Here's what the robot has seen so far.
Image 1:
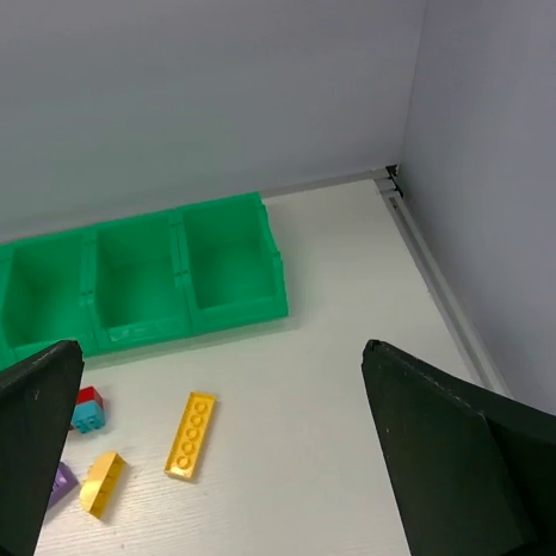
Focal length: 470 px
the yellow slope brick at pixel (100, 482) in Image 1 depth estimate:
18.9 inches.
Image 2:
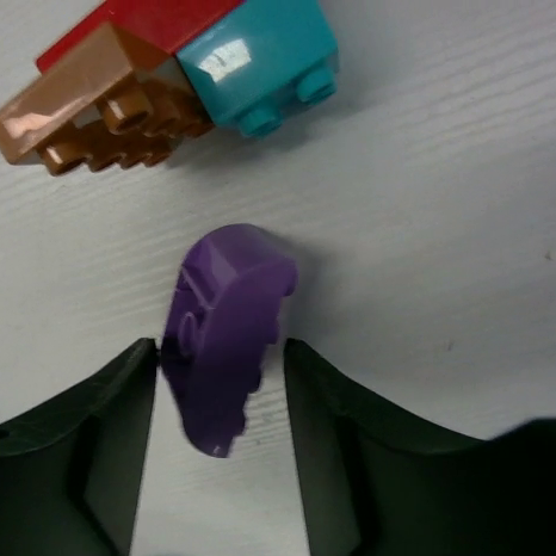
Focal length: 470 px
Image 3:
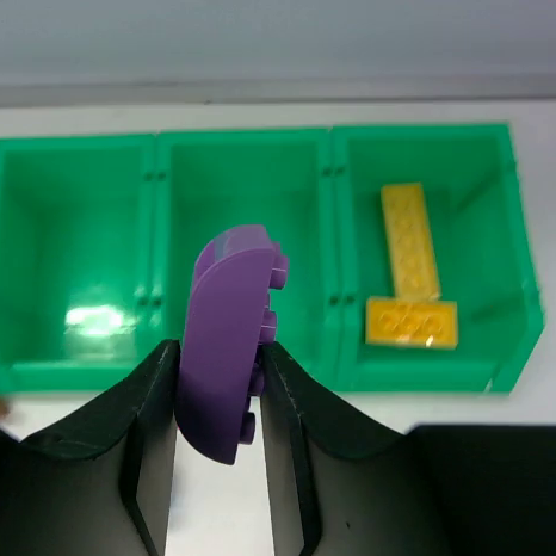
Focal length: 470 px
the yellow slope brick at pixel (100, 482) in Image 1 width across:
1.3 inches.
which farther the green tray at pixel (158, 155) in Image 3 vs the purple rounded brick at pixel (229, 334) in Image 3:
The green tray.
